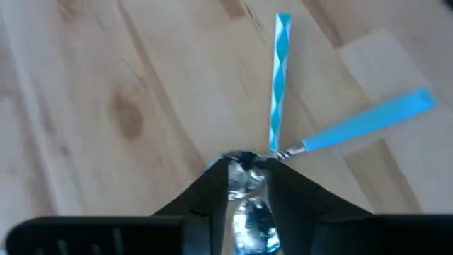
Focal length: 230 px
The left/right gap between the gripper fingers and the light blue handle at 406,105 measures 10.0 cm right.
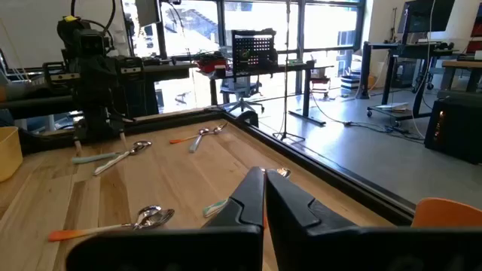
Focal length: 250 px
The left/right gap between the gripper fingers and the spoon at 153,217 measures 14.7 cm left.
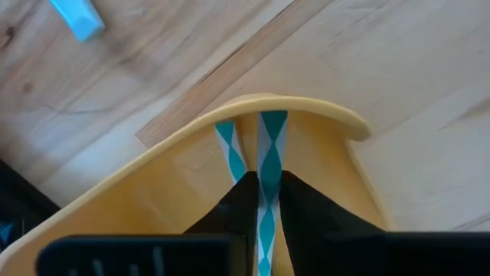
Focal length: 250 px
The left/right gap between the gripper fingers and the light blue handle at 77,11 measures 9.0 cm left.
